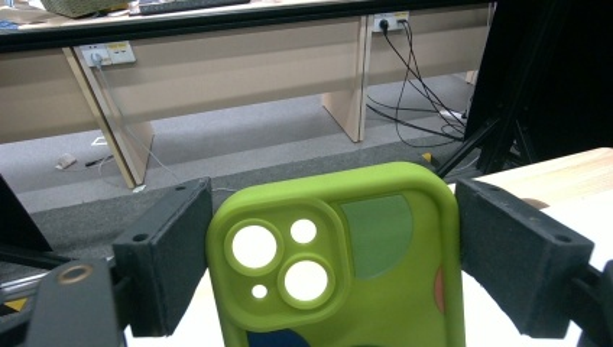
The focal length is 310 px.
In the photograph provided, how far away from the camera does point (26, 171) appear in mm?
1693

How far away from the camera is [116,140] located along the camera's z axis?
1373 mm

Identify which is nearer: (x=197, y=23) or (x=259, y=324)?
(x=259, y=324)

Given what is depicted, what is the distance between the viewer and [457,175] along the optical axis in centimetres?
147.1

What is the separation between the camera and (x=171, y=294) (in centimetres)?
7.2

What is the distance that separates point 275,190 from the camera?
0.296 ft

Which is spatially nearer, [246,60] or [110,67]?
[110,67]

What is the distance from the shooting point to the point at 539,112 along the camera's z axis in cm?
120.7

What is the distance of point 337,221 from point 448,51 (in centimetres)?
183.1

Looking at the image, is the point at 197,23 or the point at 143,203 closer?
the point at 197,23

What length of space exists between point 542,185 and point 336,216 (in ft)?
1.647

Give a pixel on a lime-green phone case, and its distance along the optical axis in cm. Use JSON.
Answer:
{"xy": [375, 288], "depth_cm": 9.3}

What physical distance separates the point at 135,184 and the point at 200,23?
1032 millimetres

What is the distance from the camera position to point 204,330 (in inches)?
11.24

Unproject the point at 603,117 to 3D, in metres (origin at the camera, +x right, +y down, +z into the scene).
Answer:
(0.960, -0.181, 1.005)

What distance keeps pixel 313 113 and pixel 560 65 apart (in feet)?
4.340

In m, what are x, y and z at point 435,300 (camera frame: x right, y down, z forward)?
(0.039, 0.038, 0.094)

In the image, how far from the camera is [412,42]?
1.534 meters
